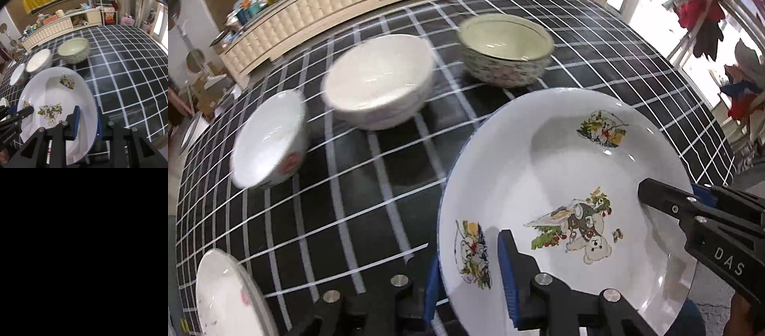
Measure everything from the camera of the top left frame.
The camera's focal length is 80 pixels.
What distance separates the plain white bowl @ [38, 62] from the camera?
~27.7 cm
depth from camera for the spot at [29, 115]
~13.4 cm
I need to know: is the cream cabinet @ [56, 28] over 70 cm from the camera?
yes
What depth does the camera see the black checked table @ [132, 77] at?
~18.9 cm
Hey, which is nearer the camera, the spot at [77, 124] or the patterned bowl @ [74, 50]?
the spot at [77, 124]
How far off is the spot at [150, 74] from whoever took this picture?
~17.9 cm
